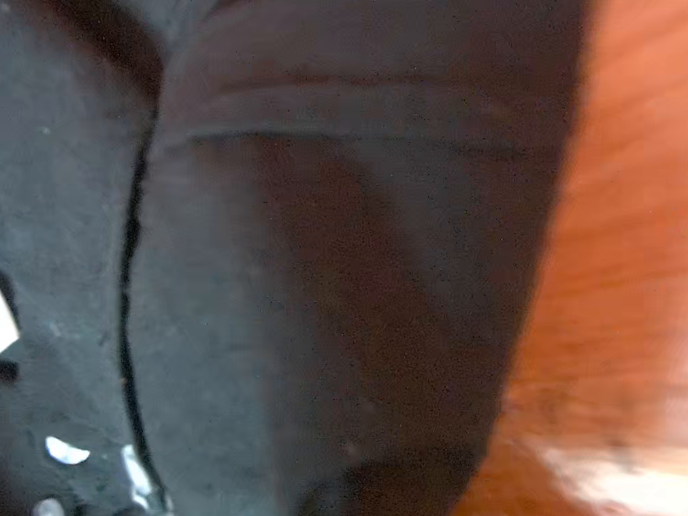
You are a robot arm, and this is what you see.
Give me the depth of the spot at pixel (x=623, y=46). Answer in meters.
It's about 0.074 m away.

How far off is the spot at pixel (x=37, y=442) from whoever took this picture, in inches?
I'd estimate 6.3 in.

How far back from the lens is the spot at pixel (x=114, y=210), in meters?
Around 0.100 m.

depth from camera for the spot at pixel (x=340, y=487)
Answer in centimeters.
Looks like 8.7 cm.

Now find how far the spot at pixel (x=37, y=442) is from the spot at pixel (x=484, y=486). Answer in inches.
Best guess: 5.9 in.

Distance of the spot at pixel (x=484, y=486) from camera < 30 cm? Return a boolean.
true

